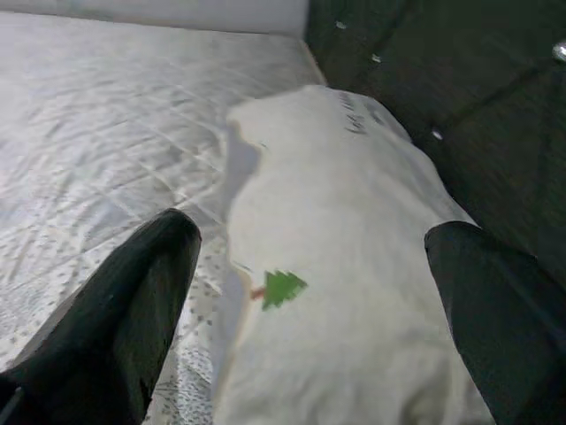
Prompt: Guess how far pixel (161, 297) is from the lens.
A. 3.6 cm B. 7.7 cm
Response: B. 7.7 cm

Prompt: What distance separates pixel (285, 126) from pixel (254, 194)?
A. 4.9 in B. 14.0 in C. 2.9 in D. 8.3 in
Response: A. 4.9 in

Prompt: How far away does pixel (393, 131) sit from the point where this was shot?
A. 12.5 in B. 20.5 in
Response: B. 20.5 in

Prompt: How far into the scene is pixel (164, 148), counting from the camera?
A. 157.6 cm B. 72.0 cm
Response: B. 72.0 cm

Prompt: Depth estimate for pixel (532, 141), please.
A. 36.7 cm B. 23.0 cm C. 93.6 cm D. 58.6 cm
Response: A. 36.7 cm

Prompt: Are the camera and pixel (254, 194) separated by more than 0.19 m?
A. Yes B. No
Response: A. Yes

